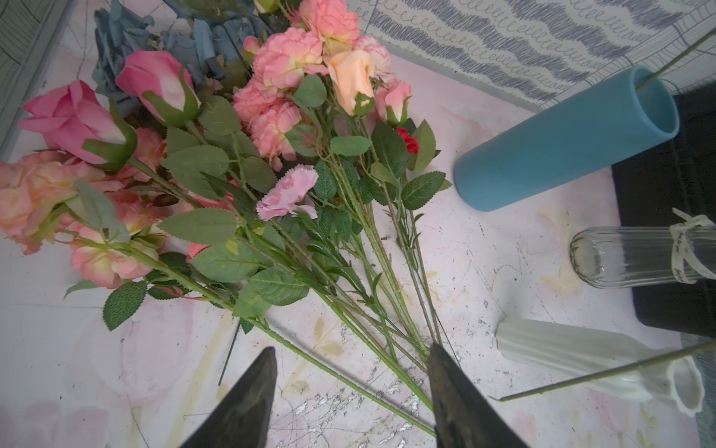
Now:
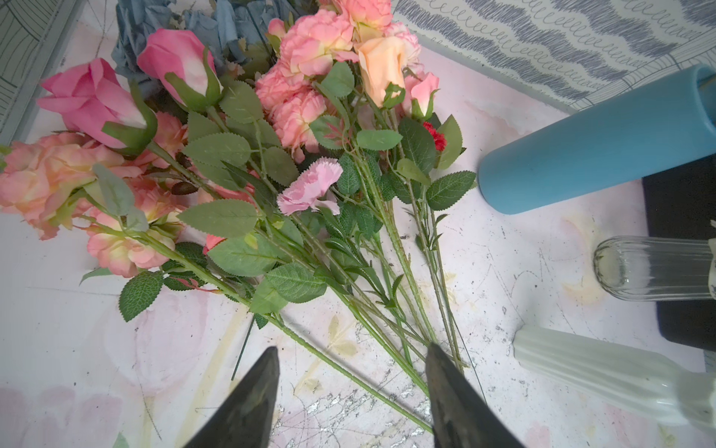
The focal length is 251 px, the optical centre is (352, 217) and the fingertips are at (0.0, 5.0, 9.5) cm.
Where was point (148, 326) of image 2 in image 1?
[133, 337]
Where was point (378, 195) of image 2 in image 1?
[356, 198]
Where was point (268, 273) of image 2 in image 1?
[251, 278]
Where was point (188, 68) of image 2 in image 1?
[165, 86]
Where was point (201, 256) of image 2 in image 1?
[185, 265]
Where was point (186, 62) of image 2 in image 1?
[163, 81]
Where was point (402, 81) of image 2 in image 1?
[370, 91]
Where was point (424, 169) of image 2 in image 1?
[398, 172]
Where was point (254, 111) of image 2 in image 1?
[231, 123]
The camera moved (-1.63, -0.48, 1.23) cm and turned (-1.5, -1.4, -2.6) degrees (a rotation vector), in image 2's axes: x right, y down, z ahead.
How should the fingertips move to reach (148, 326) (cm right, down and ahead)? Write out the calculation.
Same point in image 1: (133, 337)
Lens distortion: small
Without the rotation = (133, 337) rotated by (1.5, 1.4, 2.6) degrees = (141, 317)
Shift in y = 317 - 326 = -9 px, too small to triangulate
Depth by eye ≈ 24.3 cm
Right of the camera ≈ -19.9 cm
Down from the camera ≈ 9.9 cm
Offset = (right, down, depth) - fingertips = (-19.9, 9.9, 24.3) - (0.0, 5.0, 9.5) = (-19.9, 4.9, 14.8) cm
Between the fingers? no
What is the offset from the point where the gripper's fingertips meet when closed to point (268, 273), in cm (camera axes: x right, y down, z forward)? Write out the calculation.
Same point in image 1: (251, 278)
Lens distortion: small
Without the rotation = (251, 278) rotated by (1.5, 1.4, 2.6) degrees = (256, 266)
Shift in x = 256 - 268 = -12 px
Pixels from centre = 256 - 352 = -96 px
Depth = (focal length × move right - pixels from centre × move ahead) / shift = (251 × (-1.63) - (-96) × 1.23) / (-12) = (-409.13 - (-118.08)) / (-12) = -291.05 / (-12) = 24.3 cm
Right of the camera ≈ -8.1 cm
Down from the camera ≈ 5.1 cm
Offset = (right, down, depth) - fingertips = (-8.1, 5.1, 24.3) - (0.0, 5.0, 9.5) = (-8.1, 0.1, 14.8) cm
Between the fingers? no
